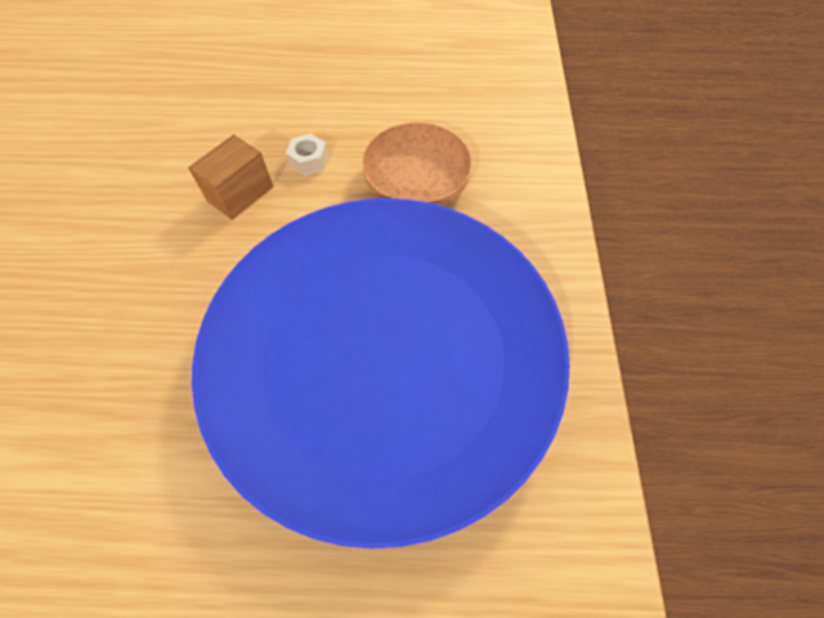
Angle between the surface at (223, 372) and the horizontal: 32°
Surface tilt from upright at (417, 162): 90°
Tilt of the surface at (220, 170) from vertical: 89°
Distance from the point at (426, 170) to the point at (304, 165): 11.0cm
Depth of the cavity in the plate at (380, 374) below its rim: 2.4cm
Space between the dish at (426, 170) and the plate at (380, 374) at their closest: 0.7cm
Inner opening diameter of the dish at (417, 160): 9.3cm
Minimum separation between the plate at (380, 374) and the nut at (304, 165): 7.2cm
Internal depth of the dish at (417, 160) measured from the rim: 2.2cm
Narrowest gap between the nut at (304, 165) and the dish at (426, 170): 3.9cm
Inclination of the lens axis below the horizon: 61°
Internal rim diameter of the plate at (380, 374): 24.7cm
